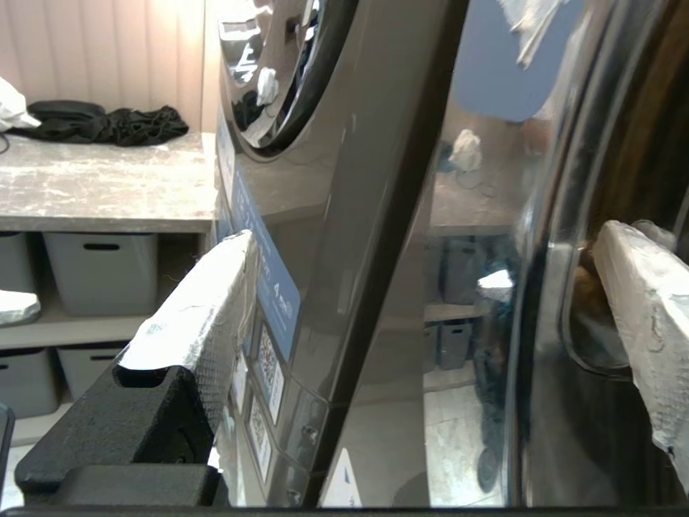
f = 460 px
**please estimate depth for the stone counter located at (72, 186)
[cm] Leave out the unit.**
113.6

**Estimate the true distance between the spot at pixel (342, 212) and the spot at pixel (113, 127). [cm] Leave out the unit.**
116.9

**Please compare the spot at pixel (307, 399) and the spot at pixel (123, 67) and say which is nearer to the camera.**
spot at pixel (307, 399)

**Report the depth value at the spot at pixel (256, 191). [cm] Leave out the unit.**
48.5

